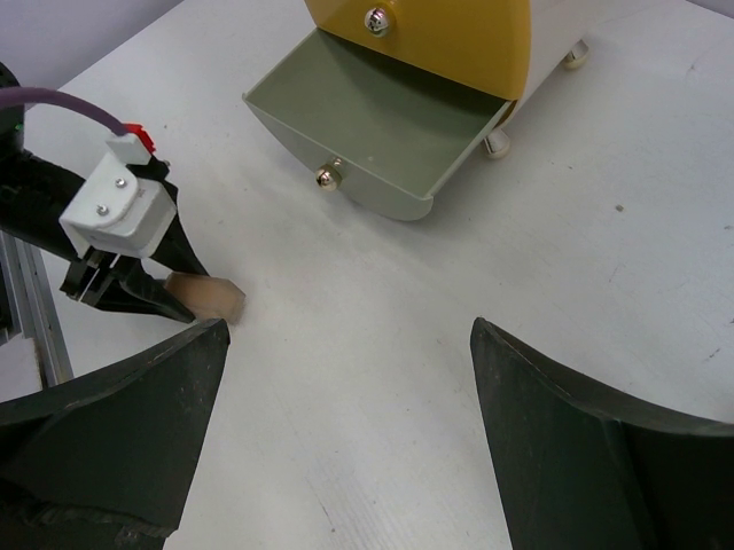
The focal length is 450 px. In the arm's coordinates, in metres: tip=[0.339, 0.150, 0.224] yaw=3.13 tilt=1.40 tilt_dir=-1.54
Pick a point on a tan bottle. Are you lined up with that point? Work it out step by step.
Tan bottle: at (212, 298)
Going straight down, the gripper lands at: (430, 439)
Gap right in the image ≈ -0.177 m
Gap up in the image ≈ 0.117 m
Image right, in the arm's axes = (cos(yaw), sin(yaw)) = (cos(3.13), sin(3.13)) = (-1.000, 0.012)
Image up, in the arm's axes = (-sin(yaw), cos(yaw)) = (-0.012, -1.000)
Move = gap right × image right + gap up × image up = -0.177 × (-1.000, 0.012) + 0.117 × (-0.012, -1.000) = (0.176, -0.119) m
New position = tip + move = (0.339, 0.150) + (0.176, -0.119) = (0.515, 0.031) m
Length of the move = √(0.176² + (-0.119)²) = 0.212 m
Lined up (within 0.02 m)? 0.212 ≥ 0.02, so no
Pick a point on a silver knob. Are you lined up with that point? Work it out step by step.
Silver knob: at (329, 177)
Going straight down, the gripper lands at: (430, 439)
Gap right in the image ≈ -0.060 m
Gap up in the image ≈ 0.194 m
Image right, in the arm's axes = (cos(yaw), sin(yaw)) = (cos(3.13), sin(3.13)) = (-1.000, 0.012)
Image up, in the arm's axes = (-sin(yaw), cos(yaw)) = (-0.012, -1.000)
Move = gap right × image right + gap up × image up = -0.060 × (-1.000, 0.012) + 0.194 × (-0.012, -1.000) = (0.058, -0.195) m
New position = tip + move = (0.339, 0.150) + (0.058, -0.195) = (0.397, -0.045) m
Length of the move = √(0.058² + (-0.195)²) = 0.203 m
Lined up (within 0.02 m)? 0.203 ≥ 0.02, so no
